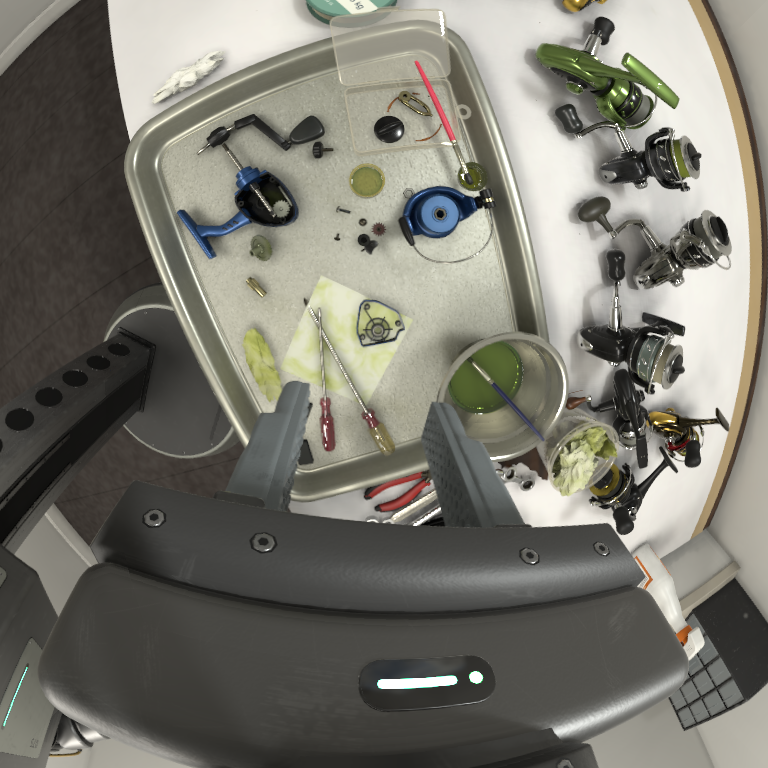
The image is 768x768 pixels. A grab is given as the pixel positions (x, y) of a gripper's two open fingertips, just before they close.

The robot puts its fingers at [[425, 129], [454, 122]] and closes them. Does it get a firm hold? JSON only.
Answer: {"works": true}

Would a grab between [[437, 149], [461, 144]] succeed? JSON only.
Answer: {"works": true}

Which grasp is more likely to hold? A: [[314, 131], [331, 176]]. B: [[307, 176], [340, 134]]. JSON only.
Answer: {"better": "B", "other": "blocked"}

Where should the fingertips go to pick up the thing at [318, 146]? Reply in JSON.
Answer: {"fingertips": [[302, 160], [342, 143]]}

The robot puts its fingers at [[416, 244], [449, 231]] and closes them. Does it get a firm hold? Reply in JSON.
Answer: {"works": false, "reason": "finger_hits_object"}

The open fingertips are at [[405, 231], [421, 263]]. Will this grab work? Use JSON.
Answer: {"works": false, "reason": "finger_hits_object"}

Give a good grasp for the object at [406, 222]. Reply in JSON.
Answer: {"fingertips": [[393, 248], [426, 232]]}

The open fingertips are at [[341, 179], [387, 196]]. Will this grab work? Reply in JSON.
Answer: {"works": true}

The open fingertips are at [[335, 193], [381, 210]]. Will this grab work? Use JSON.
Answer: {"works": false, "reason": "slips"}

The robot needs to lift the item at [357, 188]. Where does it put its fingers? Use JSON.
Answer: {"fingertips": [[336, 178], [395, 186]]}

